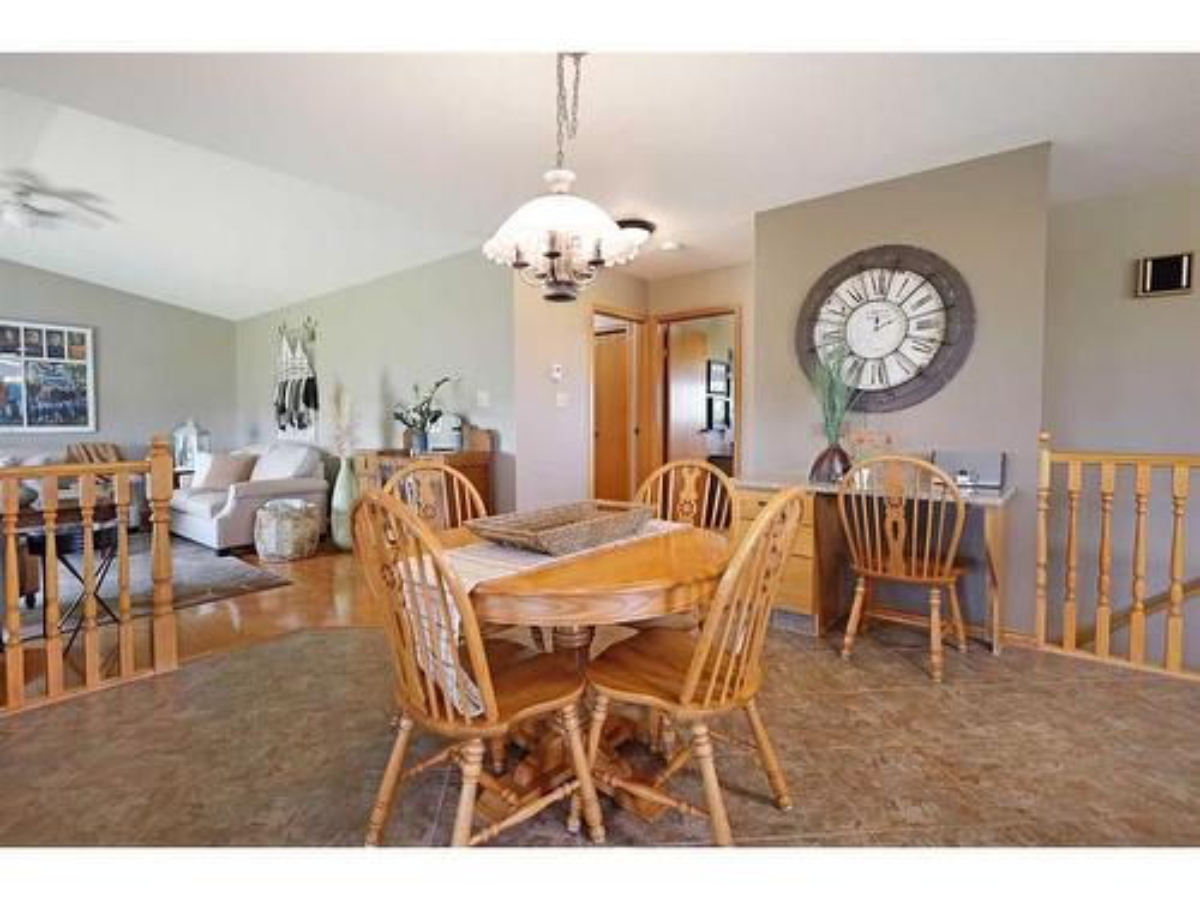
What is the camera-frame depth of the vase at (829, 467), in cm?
297.6
